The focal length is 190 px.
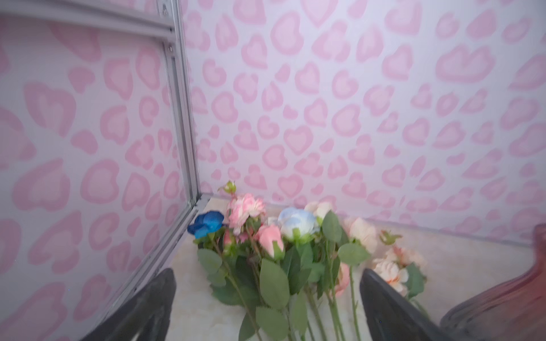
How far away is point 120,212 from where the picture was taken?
1.177ft

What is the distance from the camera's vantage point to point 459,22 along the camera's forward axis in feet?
1.167

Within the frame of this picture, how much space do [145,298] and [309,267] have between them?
32.3 cm

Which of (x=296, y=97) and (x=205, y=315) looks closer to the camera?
(x=205, y=315)

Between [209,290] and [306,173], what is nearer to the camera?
[209,290]

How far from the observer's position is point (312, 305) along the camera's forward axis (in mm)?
341

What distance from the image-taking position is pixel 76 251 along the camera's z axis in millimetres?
289

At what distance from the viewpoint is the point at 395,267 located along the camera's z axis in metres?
0.354

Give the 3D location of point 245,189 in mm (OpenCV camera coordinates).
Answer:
(-62, 53, 580)

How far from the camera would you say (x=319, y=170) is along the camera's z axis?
52.0 cm

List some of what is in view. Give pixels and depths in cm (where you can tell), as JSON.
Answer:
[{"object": "artificial roses", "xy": [283, 259], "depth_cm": 34.6}, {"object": "ribbed pink-to-grey glass vase", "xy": [499, 301]}]

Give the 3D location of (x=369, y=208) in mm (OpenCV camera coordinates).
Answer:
(298, 101, 546)

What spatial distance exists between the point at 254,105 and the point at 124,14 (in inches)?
10.60

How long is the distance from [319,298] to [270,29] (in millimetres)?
507

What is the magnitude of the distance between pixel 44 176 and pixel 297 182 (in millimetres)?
479

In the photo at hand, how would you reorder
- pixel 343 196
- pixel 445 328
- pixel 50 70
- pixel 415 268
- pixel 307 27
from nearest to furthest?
pixel 50 70
pixel 445 328
pixel 415 268
pixel 307 27
pixel 343 196

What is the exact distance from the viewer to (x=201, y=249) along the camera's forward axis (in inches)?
14.02

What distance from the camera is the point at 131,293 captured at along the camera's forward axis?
37.9cm
